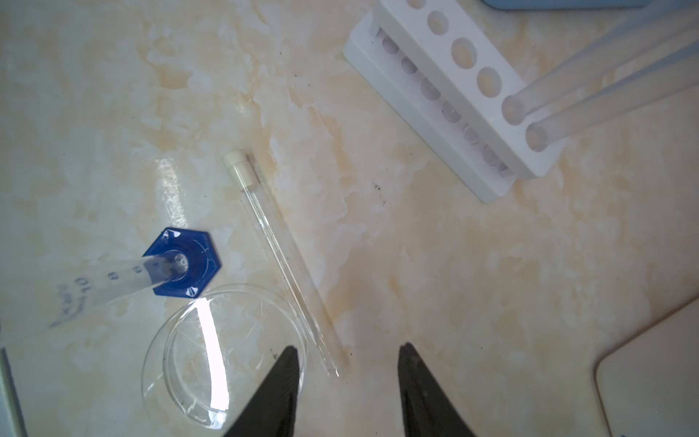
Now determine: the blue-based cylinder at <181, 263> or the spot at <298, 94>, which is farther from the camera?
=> The spot at <298, 94> lies farther out.
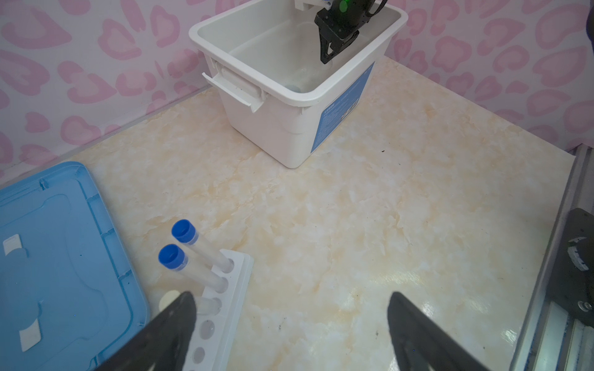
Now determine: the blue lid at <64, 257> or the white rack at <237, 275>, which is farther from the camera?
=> The blue lid lies farther out.
